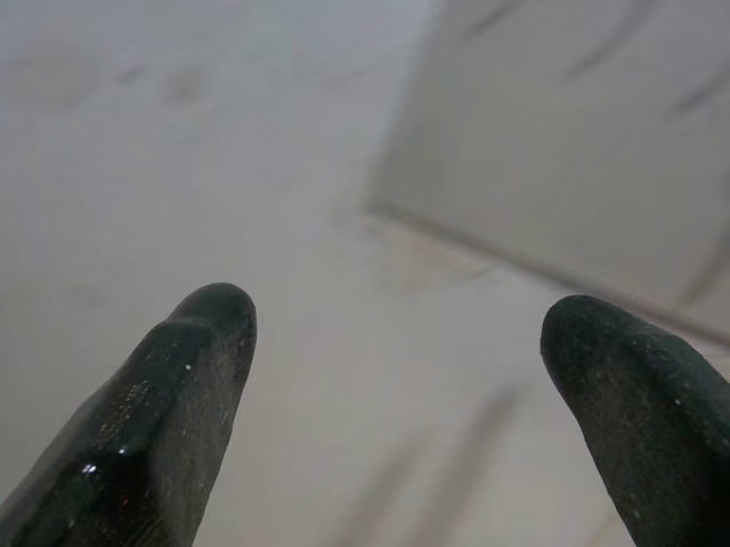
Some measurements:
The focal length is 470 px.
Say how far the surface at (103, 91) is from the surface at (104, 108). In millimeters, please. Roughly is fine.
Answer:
11 mm.
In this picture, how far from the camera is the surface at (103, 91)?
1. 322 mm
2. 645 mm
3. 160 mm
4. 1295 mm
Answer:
1
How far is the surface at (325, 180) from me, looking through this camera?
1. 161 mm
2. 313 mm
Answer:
2
